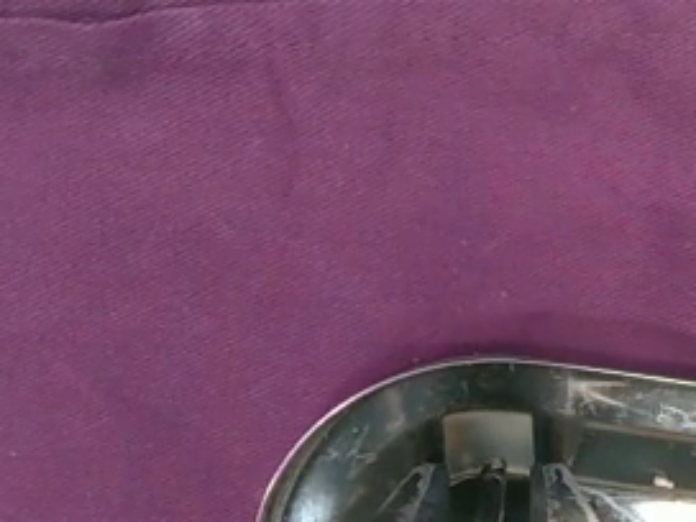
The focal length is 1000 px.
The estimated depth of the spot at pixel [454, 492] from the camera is 14.7 centimetres.
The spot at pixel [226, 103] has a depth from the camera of 14.2 centimetres.
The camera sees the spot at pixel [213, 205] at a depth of 14.5 centimetres.
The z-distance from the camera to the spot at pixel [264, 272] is 14.6 centimetres.
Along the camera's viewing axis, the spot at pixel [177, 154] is 14.4 centimetres out.
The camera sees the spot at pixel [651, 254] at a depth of 13.8 centimetres.
